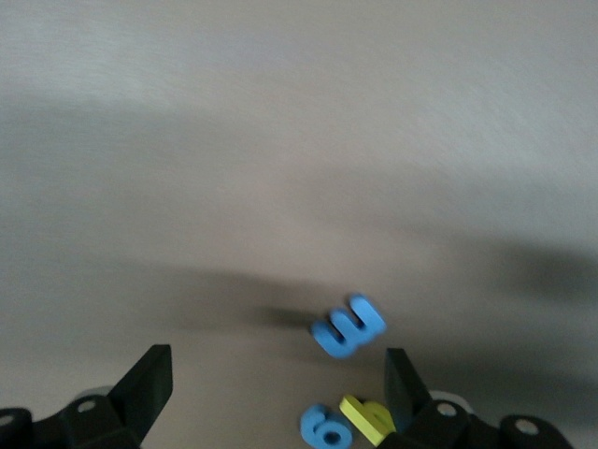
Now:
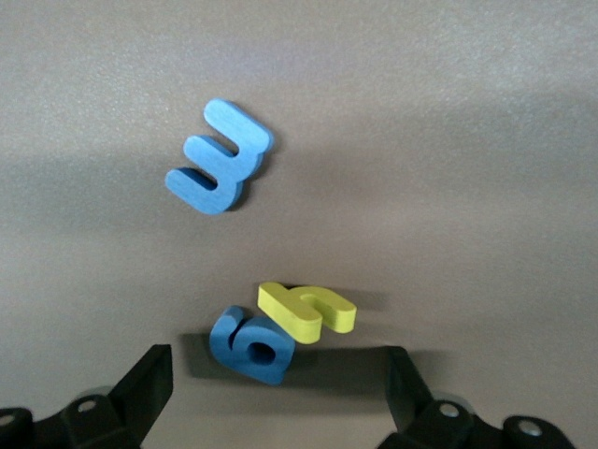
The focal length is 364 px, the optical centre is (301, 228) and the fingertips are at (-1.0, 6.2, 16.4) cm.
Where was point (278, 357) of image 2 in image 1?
[342, 441]
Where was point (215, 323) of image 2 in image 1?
[304, 412]
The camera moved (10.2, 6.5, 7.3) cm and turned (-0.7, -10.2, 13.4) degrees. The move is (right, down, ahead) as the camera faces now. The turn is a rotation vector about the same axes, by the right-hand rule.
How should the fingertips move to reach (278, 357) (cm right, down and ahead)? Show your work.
Same point in image 1: (342, 441)
Lens distortion: small
Without the rotation = (342, 441) rotated by (0.7, 10.2, -13.4) degrees = (459, 422)
Disparity in x = 459 - 278 = 181 px
Pixels from centre = 459 - 301 = 158 px
Depth = (focal length × move right - pixels from centre × move ahead) / disparity = (364 × 10.2 - 158 × 7.3) / 181 = (3712.8 - 1153.4) / 181 = 2559.4 / 181 = 14.1 cm
Right of the camera = (x - centre x) × depth / focal length = (278 - 301) × 14.1 / 364 = -0.9 cm
Down from the camera = (y - centre y) × depth / focal length = (357 - 228) × 14.1 / 364 = 5.0 cm
Offset = (right, down, depth) - fingertips = (-0.9, 5.0, 14.1) - (-1.0, 6.2, 16.4) = (0.1, -1.2, -2.3) cm
Between the fingers? maybe
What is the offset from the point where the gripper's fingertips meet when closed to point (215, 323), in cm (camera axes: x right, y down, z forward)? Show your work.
Same point in image 1: (304, 412)
Lens distortion: small
Without the rotation = (304, 412) rotated by (0.7, 10.2, -13.4) degrees = (412, 398)
Disparity in x = 412 - 215 = 197 px
Pixels from centre = 412 - 301 = 111 px
Depth = (focal length × move right - pixels from centre × move ahead) / disparity = (364 × 10.2 - 111 × 7.3) / 197 = (3712.8 - 810.3) / 197 = 2902.5 / 197 = 14.7 cm
Right of the camera = (x - centre x) × depth / focal length = (215 - 301) × 14.7 / 364 = -3.5 cm
Down from the camera = (y - centre y) × depth / focal length = (323 - 228) × 14.7 / 364 = 3.8 cm
Offset = (right, down, depth) - fingertips = (-3.5, 3.8, 14.7) - (-1.0, 6.2, 16.4) = (-2.5, -2.4, -1.7) cm
Between the fingers? no
